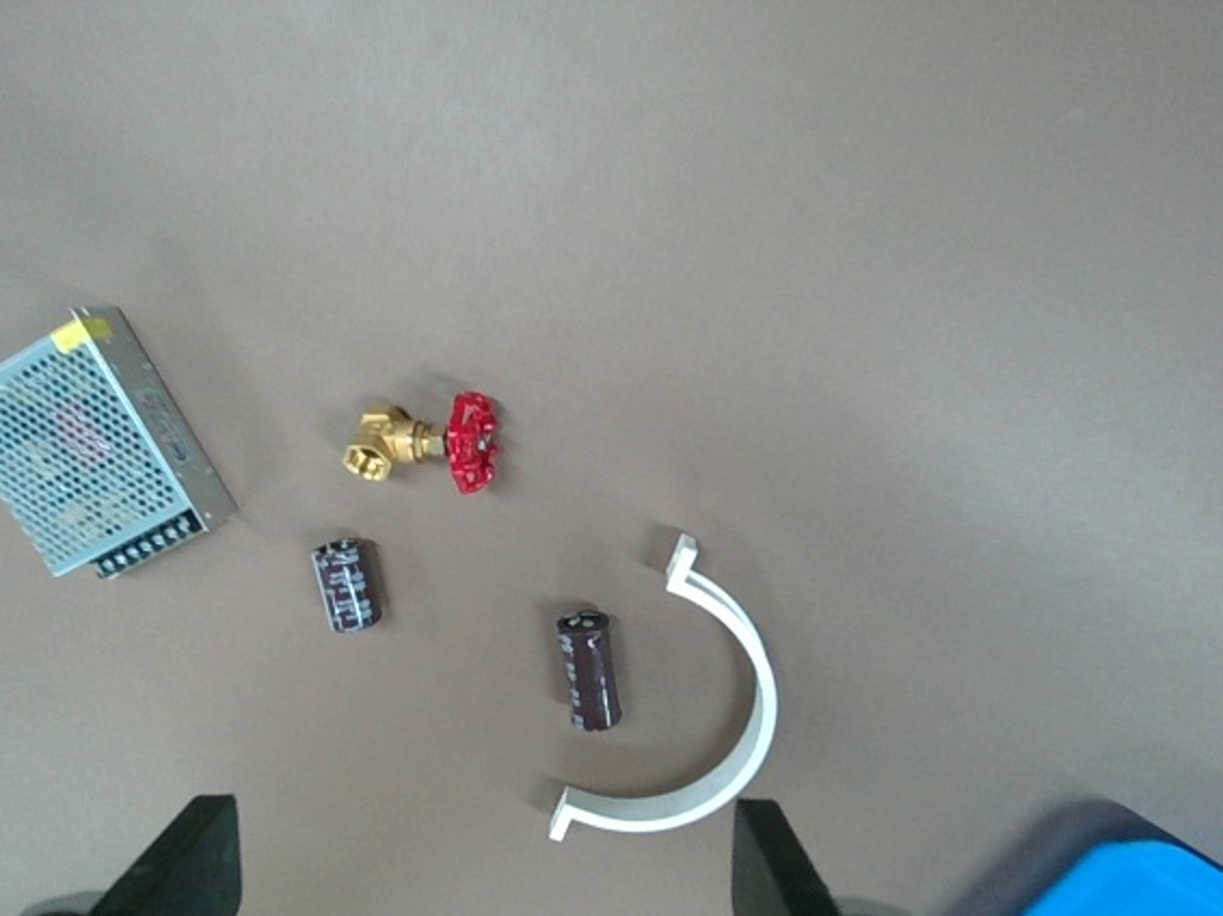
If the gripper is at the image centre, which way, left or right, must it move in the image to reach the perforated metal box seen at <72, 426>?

left

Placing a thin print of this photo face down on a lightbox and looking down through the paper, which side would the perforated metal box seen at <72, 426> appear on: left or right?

right

